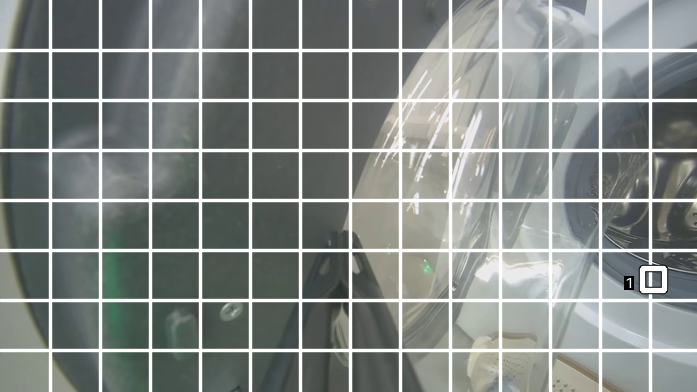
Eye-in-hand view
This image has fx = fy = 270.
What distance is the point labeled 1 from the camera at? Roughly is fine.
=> Approximately 0.33 meters
